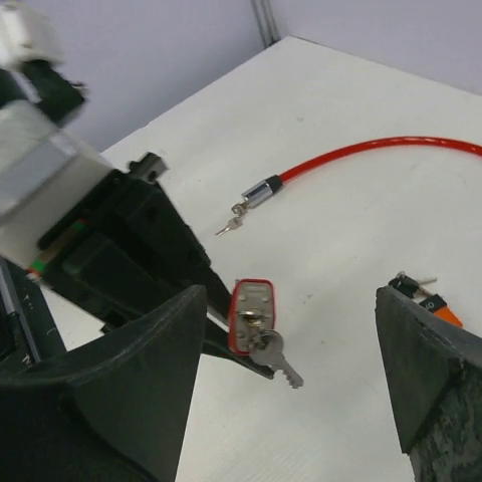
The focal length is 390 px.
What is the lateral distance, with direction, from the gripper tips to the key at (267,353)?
Probably 1.0 cm to the left.
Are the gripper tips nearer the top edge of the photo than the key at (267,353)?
Yes.
